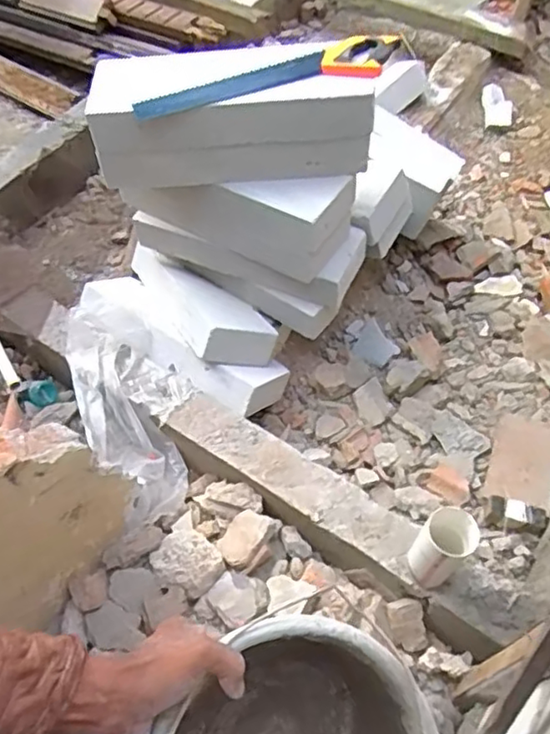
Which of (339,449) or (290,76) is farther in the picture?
(339,449)

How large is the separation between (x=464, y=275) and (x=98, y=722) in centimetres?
195.5

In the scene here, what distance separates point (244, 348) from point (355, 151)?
1.810 feet

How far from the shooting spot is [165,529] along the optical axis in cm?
151.9

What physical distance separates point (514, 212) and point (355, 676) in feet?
6.668

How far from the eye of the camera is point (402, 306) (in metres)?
2.089

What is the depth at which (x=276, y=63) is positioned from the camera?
1.422 m

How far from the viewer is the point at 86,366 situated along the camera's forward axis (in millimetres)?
1779

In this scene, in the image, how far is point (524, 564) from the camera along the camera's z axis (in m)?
1.595

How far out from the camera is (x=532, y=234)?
225.8 cm

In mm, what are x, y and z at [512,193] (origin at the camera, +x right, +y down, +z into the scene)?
(853, -626, 2358)

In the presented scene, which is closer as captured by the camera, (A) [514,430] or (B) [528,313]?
(A) [514,430]

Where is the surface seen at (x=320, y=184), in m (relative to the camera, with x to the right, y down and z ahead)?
(0.102, -0.423, 1.493)

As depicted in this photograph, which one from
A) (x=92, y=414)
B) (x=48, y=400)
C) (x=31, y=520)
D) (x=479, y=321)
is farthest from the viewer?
(x=479, y=321)

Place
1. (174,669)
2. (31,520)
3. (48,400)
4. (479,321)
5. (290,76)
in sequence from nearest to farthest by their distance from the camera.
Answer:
(174,669) < (31,520) < (290,76) < (48,400) < (479,321)

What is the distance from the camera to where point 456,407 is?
72.49 inches

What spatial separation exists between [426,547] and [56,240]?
5.567 feet

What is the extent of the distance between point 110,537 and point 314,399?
28.81 inches

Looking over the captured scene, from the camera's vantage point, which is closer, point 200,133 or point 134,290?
point 200,133

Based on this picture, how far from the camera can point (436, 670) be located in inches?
56.11

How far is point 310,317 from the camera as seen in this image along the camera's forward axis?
169.9 centimetres

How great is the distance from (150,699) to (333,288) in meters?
1.286

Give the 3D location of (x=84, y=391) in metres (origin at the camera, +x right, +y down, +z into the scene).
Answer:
(-0.509, 0.065, 1.672)
